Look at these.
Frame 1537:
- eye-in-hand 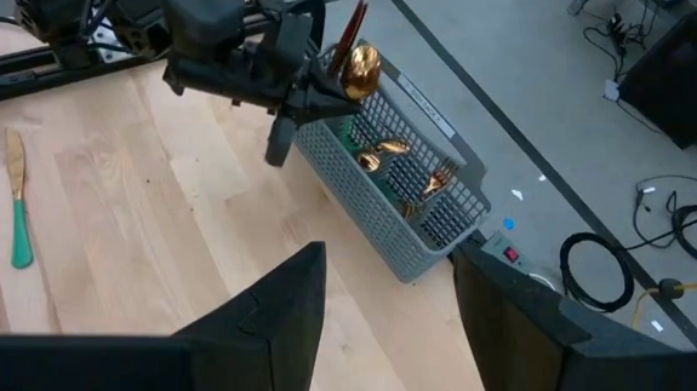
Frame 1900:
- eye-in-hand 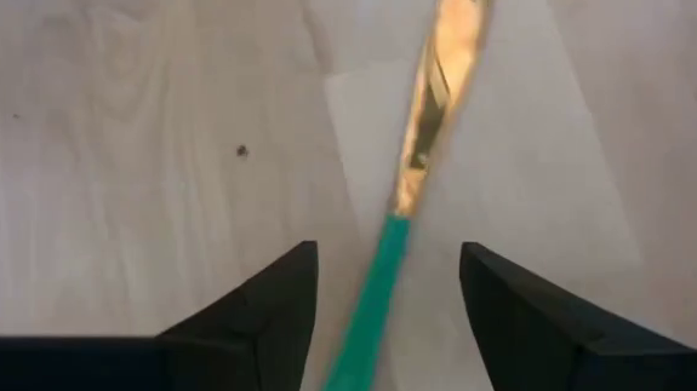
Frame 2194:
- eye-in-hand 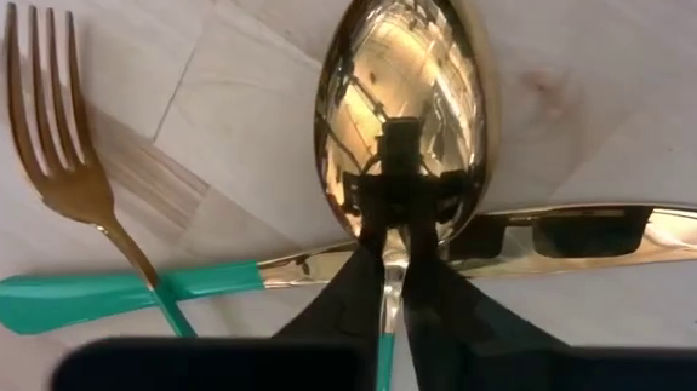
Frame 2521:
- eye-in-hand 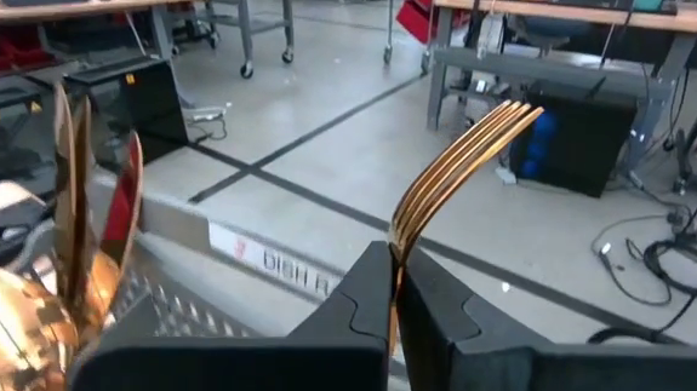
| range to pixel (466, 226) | 177 cm. |
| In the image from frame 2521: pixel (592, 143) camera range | 188 cm. |
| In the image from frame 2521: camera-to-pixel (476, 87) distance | 254 cm. |
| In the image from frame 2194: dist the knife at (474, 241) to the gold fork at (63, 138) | 12 cm. |
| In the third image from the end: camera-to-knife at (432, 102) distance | 15 cm. |
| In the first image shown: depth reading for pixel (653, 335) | 147 cm. |
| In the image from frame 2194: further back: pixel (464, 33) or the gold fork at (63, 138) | The gold fork at (63, 138). |
